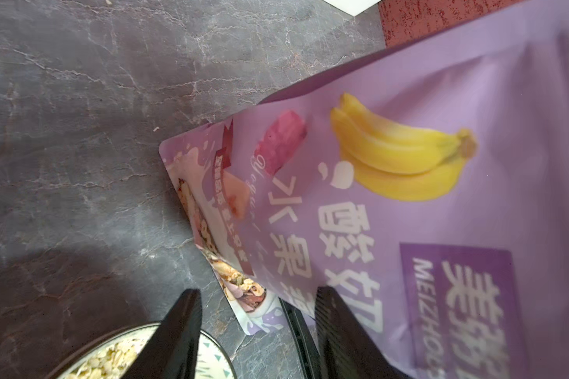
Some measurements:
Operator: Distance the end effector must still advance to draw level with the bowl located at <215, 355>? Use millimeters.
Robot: 20 millimeters forward.
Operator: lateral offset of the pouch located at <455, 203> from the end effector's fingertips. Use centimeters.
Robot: For the pouch located at <455, 203>: 5.0 centimeters right.
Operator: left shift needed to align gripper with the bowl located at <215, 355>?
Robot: Yes.
